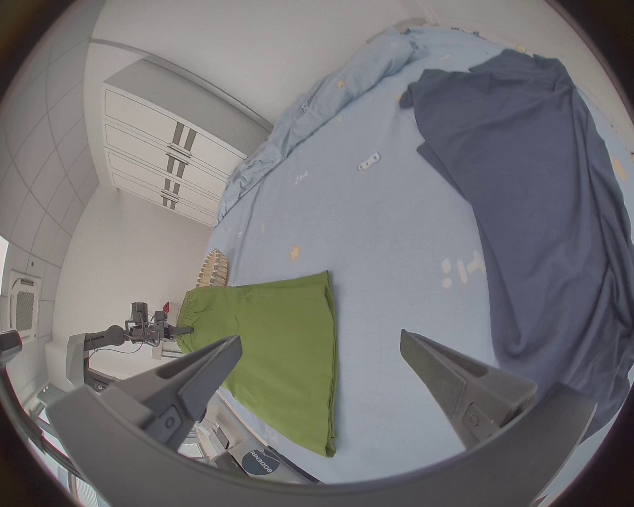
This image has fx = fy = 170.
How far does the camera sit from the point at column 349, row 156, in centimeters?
35 cm.
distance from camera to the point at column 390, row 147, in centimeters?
27 cm.
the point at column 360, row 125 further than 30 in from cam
No.
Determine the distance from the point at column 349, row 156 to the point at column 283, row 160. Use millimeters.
397 mm.
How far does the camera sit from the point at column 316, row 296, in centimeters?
28 cm.
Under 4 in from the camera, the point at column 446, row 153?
No.
